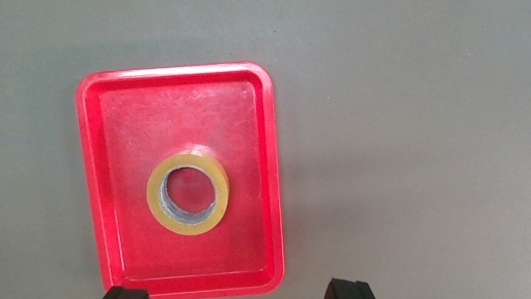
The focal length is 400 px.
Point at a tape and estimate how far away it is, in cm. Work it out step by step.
Location: (155, 193)
Opposite edges: (188, 150), (188, 234)
Apparent size = 234 - 150 = 84 px
Actual size ~ 11.7 cm
Distance = focal length * actual size / apparent size = 400 * 11.7 / 84 = 55.7 cm
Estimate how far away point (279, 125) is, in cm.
57.3
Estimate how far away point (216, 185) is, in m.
0.538
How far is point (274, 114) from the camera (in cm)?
54.2
